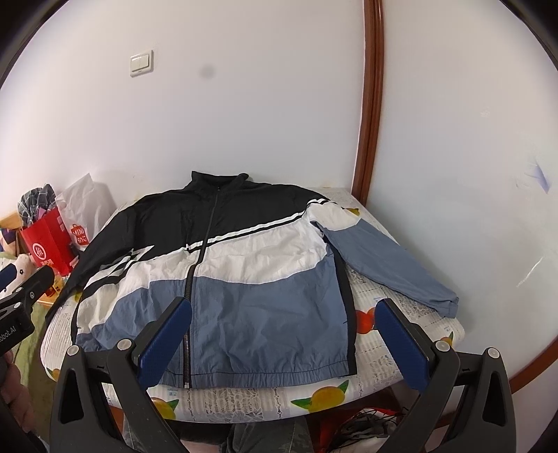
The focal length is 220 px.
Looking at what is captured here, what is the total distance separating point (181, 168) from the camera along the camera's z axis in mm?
669

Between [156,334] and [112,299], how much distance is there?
1.306ft

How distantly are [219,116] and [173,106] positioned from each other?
0.549ft

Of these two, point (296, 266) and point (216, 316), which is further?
point (296, 266)

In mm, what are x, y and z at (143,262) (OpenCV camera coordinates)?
(-300, 54, 386)

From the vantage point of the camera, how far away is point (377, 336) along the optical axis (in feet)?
1.04

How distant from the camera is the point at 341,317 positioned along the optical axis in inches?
12.41

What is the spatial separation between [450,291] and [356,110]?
66.8 centimetres

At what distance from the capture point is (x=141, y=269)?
0.36m

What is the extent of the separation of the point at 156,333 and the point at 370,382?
0.31 metres

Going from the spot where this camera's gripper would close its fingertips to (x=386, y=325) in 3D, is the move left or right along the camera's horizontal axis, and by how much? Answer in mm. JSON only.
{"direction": "right", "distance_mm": 49}

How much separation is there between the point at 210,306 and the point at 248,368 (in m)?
0.12

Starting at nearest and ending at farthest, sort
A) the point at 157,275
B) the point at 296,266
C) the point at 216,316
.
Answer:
the point at 216,316
the point at 157,275
the point at 296,266

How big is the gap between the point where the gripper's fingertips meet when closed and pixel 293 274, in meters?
0.28

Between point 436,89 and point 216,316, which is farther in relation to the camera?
point 436,89

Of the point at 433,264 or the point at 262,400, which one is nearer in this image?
the point at 262,400

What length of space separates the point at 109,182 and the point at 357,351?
0.94 meters

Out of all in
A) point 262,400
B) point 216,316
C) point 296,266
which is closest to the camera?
point 262,400

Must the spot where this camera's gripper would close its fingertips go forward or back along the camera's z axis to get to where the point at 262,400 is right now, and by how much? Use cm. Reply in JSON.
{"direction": "forward", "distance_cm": 9.8}

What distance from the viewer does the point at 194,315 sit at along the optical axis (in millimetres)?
305

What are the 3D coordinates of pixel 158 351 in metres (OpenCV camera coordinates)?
(-0.052, 0.047, 0.068)

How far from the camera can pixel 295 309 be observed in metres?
0.34

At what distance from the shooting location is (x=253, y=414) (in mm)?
214

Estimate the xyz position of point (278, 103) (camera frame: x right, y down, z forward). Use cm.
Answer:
(-2.1, -44.2, 61.3)

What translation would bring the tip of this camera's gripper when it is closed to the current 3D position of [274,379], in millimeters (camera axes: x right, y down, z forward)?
(-14, 156, 116)

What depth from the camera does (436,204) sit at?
0.47m

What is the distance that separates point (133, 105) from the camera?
1.613 ft
